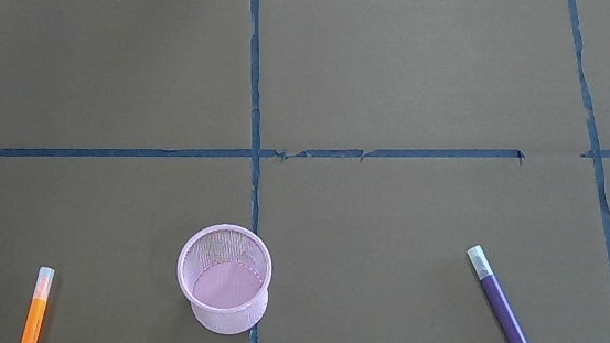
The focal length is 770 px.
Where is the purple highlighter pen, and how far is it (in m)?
(499, 303), 0.827 m
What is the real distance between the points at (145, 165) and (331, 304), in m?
0.270
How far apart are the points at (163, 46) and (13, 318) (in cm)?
37.2
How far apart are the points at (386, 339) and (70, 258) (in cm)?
35.7
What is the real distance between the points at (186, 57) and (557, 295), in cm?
51.3
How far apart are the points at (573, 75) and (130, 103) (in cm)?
53.7
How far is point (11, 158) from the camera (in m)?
0.893
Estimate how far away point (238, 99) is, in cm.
92.7
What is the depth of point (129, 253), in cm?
85.2
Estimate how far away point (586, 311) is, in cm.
83.2
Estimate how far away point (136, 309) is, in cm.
83.0
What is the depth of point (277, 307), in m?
0.829
